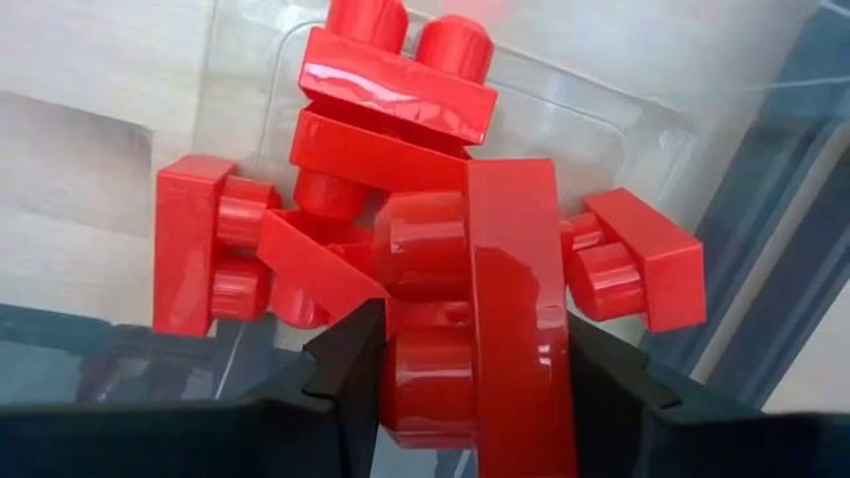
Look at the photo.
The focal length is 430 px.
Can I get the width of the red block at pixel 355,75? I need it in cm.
2.1

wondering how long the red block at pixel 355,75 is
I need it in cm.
6.3

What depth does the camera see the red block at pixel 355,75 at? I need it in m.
0.137

